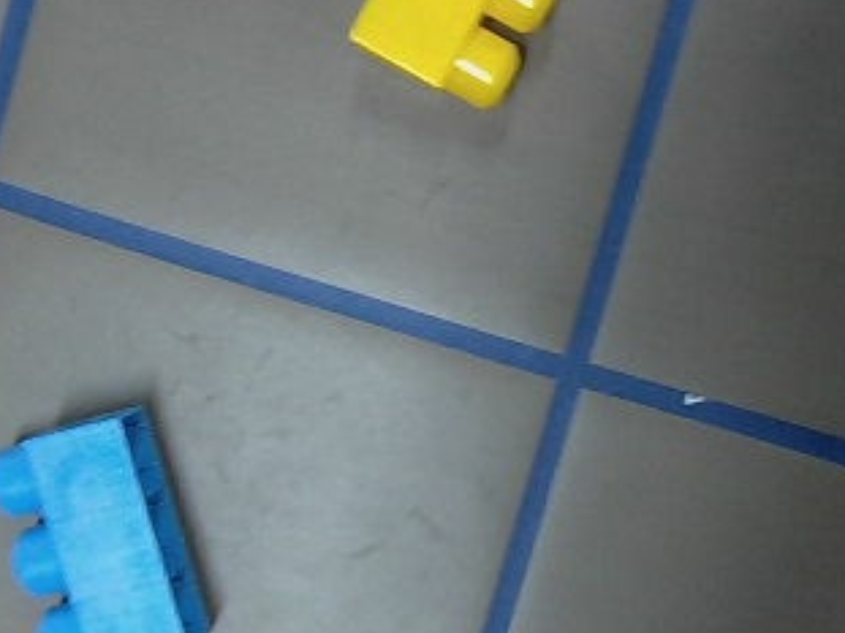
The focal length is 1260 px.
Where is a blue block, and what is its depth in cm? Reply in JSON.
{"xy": [104, 547], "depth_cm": 46.1}
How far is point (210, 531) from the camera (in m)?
0.49
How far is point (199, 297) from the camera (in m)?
0.49
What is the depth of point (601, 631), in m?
0.49
